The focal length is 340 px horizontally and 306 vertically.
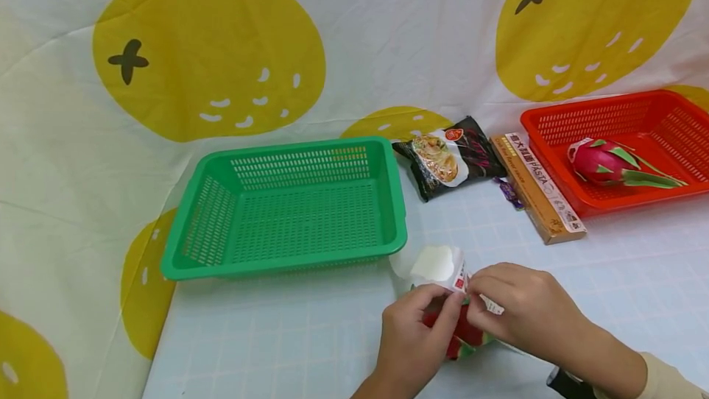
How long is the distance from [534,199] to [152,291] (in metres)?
0.648

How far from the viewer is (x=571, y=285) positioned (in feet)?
1.692

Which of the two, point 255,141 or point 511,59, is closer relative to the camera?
point 511,59

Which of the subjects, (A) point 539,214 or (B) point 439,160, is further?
(B) point 439,160

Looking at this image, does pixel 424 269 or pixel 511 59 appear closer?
pixel 424 269

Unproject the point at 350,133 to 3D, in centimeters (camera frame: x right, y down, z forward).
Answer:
(-0.9, -15.2, 70.0)

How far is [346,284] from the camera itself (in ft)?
1.909

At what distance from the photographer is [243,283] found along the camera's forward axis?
60.8cm

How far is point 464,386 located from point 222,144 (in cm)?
61.2

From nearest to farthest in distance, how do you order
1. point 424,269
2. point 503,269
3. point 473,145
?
point 503,269, point 424,269, point 473,145

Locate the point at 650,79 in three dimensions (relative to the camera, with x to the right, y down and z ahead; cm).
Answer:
(60.0, -26.9, 60.0)

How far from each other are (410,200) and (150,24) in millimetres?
497

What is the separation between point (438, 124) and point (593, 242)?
385 millimetres

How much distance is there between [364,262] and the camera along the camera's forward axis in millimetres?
596

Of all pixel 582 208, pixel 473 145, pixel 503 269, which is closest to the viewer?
pixel 503 269

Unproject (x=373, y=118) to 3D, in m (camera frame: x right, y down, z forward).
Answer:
(0.038, -0.182, 0.677)

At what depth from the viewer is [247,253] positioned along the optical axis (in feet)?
2.091

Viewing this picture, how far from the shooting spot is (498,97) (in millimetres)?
647

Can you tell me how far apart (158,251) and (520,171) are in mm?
649

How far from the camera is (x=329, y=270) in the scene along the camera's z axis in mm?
602

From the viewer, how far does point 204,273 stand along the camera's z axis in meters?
0.587

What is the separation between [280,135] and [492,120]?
1.464ft

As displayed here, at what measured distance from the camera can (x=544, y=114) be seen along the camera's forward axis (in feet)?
2.066
